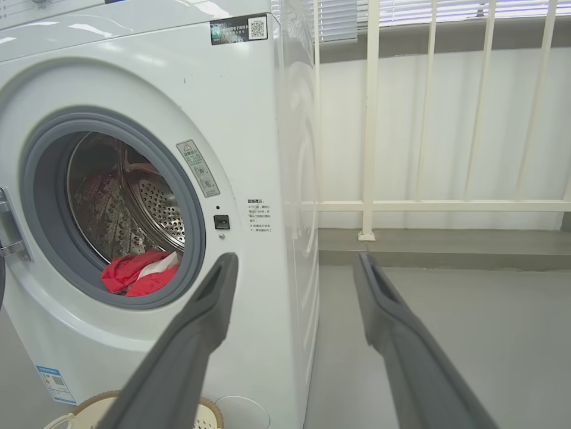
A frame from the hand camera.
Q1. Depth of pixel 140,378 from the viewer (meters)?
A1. Relative to the camera, pixel 140,378 sits at a depth of 0.059 meters.

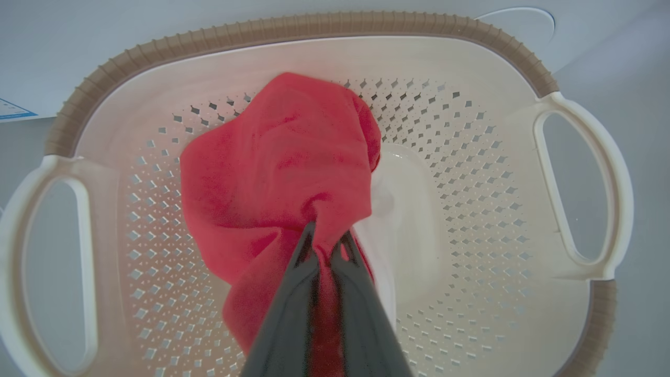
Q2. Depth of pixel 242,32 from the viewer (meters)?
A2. Relative to the camera, pixel 242,32 sits at a depth of 0.165 meters.

